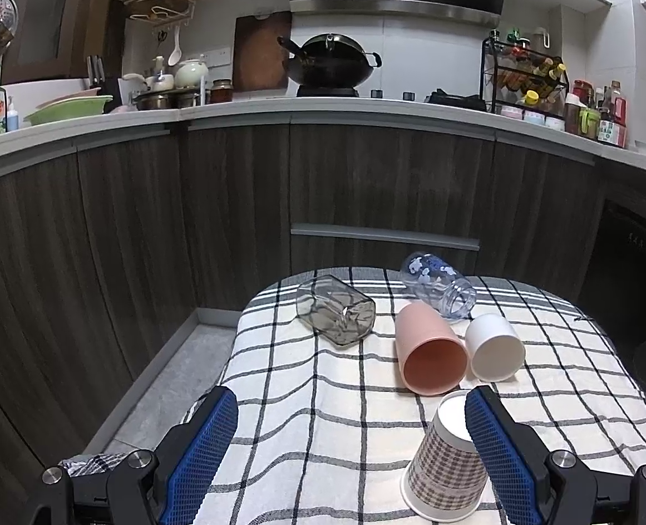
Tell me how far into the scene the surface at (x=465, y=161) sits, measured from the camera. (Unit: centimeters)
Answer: 88.0
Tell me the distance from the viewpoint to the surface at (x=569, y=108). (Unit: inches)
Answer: 38.0
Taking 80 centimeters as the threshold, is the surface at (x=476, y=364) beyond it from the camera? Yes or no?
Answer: no
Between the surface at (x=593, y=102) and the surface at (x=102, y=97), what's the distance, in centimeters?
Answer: 175.6
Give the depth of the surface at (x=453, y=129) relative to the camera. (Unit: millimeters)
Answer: 853
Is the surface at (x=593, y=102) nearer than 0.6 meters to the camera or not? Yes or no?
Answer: no
